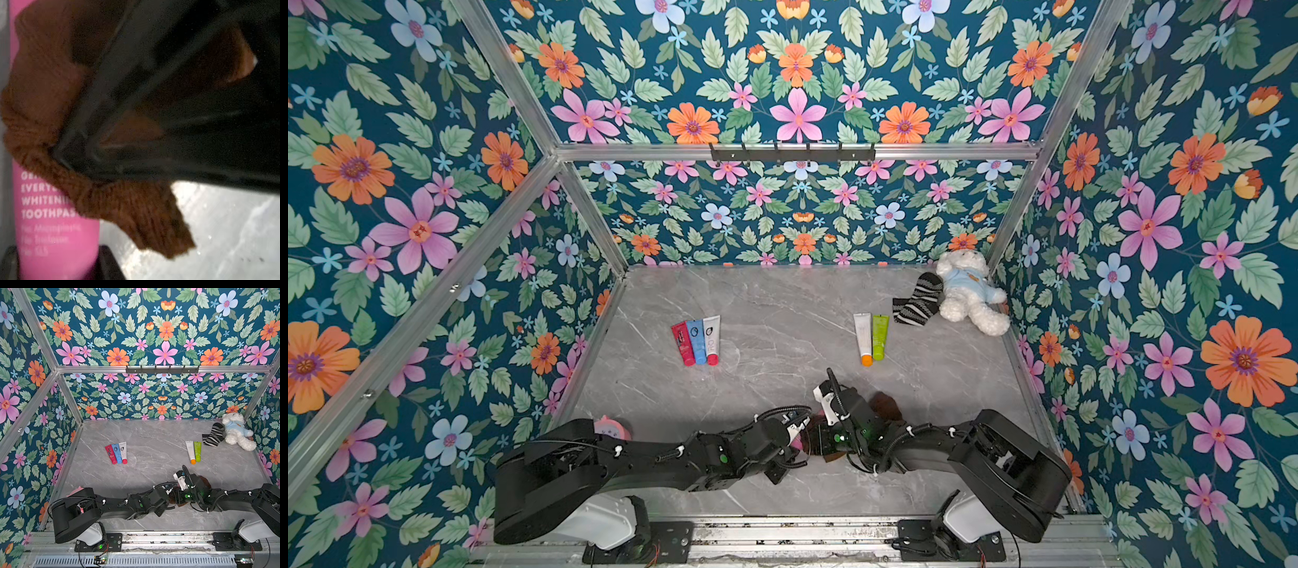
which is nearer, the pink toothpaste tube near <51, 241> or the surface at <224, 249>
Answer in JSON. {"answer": "pink toothpaste tube near <51, 241>"}
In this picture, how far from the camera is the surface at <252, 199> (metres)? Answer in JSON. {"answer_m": 0.137}
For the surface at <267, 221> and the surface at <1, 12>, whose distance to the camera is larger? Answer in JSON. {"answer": "surface at <267, 221>"}
